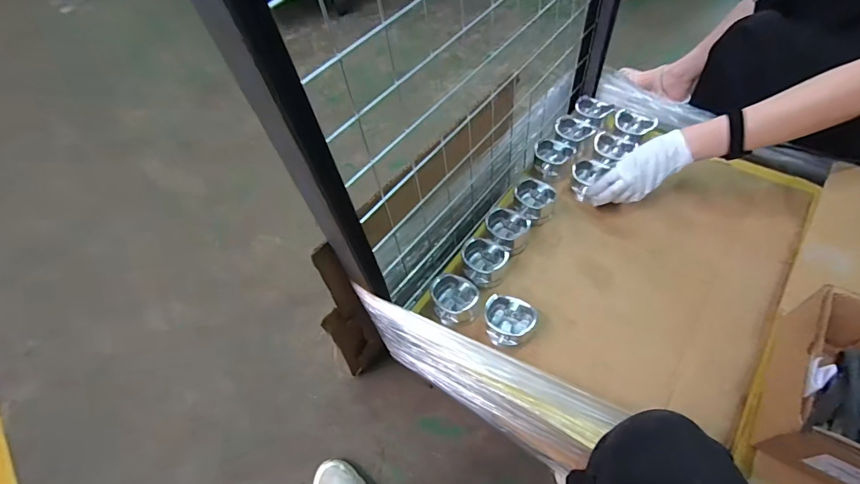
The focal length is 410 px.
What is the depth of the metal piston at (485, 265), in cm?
68.8
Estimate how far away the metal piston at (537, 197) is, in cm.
74.9
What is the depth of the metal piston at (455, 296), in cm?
65.8
